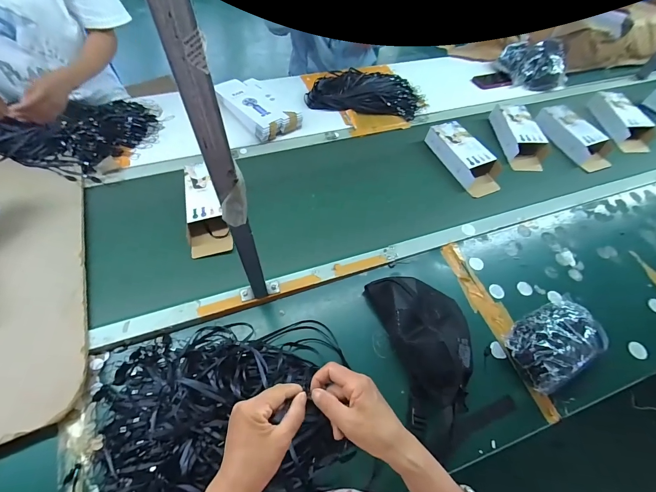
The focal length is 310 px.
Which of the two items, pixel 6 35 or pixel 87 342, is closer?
pixel 87 342

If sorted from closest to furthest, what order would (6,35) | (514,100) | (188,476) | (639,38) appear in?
1. (188,476)
2. (6,35)
3. (514,100)
4. (639,38)

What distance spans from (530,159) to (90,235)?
121.6 centimetres

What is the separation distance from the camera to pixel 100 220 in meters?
0.729

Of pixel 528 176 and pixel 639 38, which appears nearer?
pixel 528 176

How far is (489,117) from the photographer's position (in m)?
1.016

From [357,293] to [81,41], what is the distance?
984 mm

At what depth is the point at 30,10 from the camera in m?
0.728

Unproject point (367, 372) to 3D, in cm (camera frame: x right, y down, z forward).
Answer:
(7.7, 24.4, 58.8)

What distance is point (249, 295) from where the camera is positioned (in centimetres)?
65.0

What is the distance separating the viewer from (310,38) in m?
1.235

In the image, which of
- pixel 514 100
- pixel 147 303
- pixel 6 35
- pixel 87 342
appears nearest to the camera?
pixel 87 342

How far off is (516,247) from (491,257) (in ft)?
0.258

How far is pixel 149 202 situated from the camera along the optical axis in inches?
30.89

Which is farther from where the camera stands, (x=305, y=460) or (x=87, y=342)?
(x=87, y=342)

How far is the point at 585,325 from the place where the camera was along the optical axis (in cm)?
60.2

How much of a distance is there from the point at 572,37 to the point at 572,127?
1.476 feet

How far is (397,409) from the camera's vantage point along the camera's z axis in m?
0.563

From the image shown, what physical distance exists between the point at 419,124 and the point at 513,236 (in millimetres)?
470

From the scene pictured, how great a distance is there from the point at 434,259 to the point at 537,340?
0.254m

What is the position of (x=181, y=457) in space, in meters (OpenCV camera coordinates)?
(-0.227, 0.327, 0.473)

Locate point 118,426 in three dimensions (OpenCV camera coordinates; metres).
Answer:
(-0.354, 0.307, 0.517)

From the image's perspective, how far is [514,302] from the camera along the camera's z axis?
67.9cm
